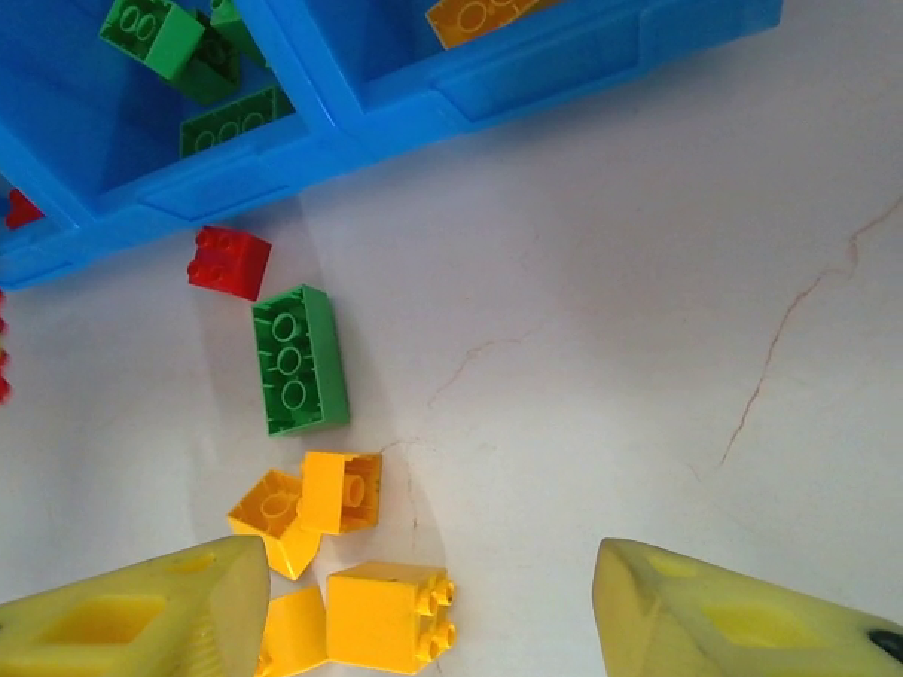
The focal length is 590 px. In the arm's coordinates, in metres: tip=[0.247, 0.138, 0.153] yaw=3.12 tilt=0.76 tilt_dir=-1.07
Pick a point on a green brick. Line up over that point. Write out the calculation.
Green brick: pixel (220, 125)
Going straight down, the gripper lands at: (589, 505)
Gap right in the image: about -0.176 m
Gap up in the image: about 0.186 m
Image right, in the arm's axes = (cos(yaw), sin(yaw)) = (cos(3.12), sin(3.12)) = (-1.000, 0.022)
Image up, in the arm's axes = (-sin(yaw), cos(yaw)) = (-0.022, -1.000)
Move = gap right * image right + gap up * image up = -0.176 * (-1.000, 0.022) + 0.186 * (-0.022, -1.000) = (0.172, -0.190) m
New position = tip + move = (0.247, 0.138) + (0.172, -0.190) = (0.419, -0.052) m
Length of the move = sqrt(0.172^2 + (-0.190)^2) = 0.256 m
Lined up to begin with (within 0.02 m)? 0.256 >= 0.02, so no
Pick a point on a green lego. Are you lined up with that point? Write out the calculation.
Green lego: pixel (296, 338)
Going straight down, the gripper lands at: (589, 505)
Gap right in the image: about -0.125 m
Gap up in the image: about 0.070 m
Image right, in the arm's axes = (cos(yaw), sin(yaw)) = (cos(3.12), sin(3.12)) = (-1.000, 0.022)
Image up, in the arm's axes = (-sin(yaw), cos(yaw)) = (-0.022, -1.000)
Move = gap right * image right + gap up * image up = -0.125 * (-1.000, 0.022) + 0.070 * (-0.022, -1.000) = (0.123, -0.073) m
New position = tip + move = (0.247, 0.138) + (0.123, -0.073) = (0.370, 0.065) m
Length of the move = sqrt(0.123^2 + (-0.073)^2) = 0.143 m
Lined up (within 0.02 m)? 0.143 >= 0.02, so no
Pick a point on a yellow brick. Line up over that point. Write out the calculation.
Yellow brick: pixel (389, 624)
Going straight down, the gripper lands at: (589, 505)
Gap right in the image: about -0.068 m
Gap up in the image: about -0.043 m
Image right, in the arm's axes = (cos(yaw), sin(yaw)) = (cos(3.12), sin(3.12)) = (-1.000, 0.022)
Image up, in the arm's axes = (-sin(yaw), cos(yaw)) = (-0.022, -1.000)
Move = gap right * image right + gap up * image up = -0.068 * (-1.000, 0.022) + (-0.043) * (-0.022, -1.000) = (0.069, 0.042) m
New position = tip + move = (0.247, 0.138) + (0.069, 0.042) = (0.316, 0.180) m
Length of the move = sqrt(0.069^2 + 0.042^2) = 0.081 m
Lined up to begin with (within 0.02 m)? 0.081 >= 0.02, so no
